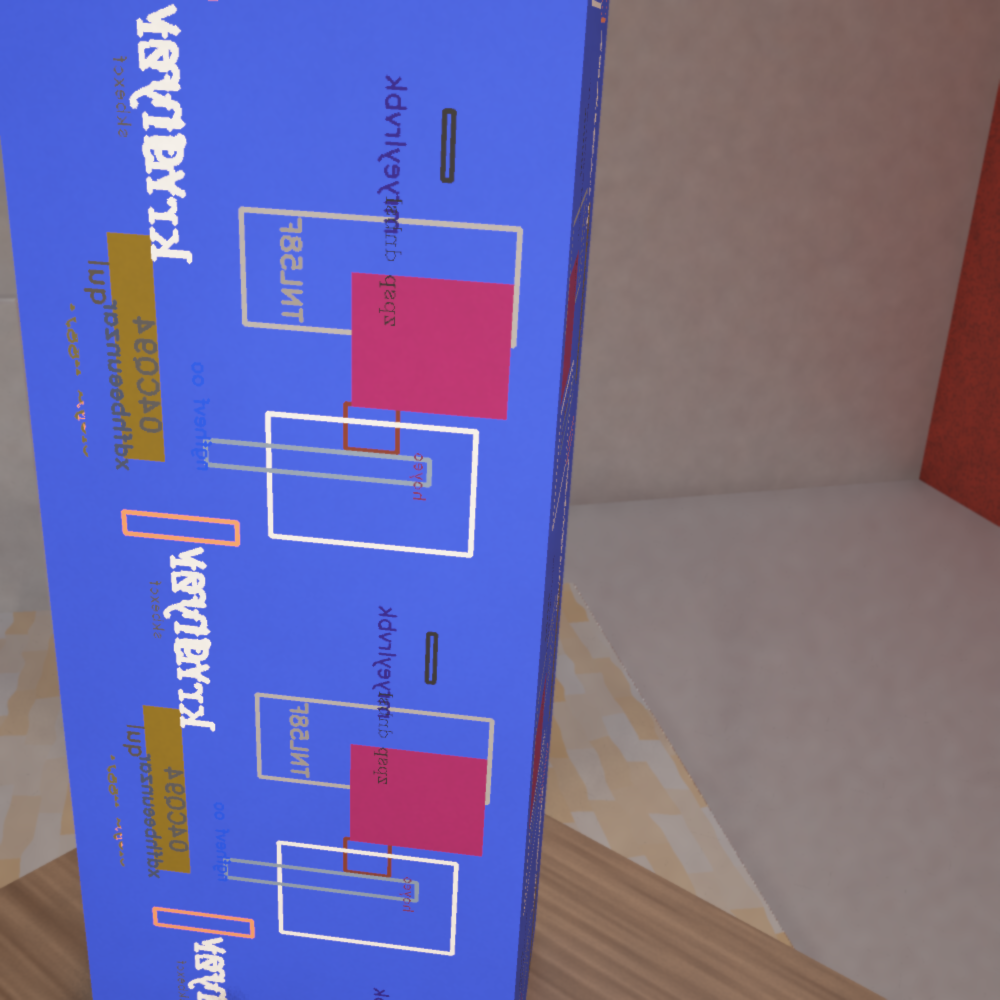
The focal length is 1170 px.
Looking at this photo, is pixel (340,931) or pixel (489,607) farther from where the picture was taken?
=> pixel (340,931)
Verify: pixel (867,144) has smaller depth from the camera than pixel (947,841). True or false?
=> false
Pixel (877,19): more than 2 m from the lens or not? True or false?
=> true
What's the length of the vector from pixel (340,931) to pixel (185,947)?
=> 0.03 m
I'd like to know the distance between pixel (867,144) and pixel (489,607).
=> 3.33 m
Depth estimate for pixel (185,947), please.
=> 0.19 m
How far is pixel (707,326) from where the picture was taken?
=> 3.24 m
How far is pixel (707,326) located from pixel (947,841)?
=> 1.64 m
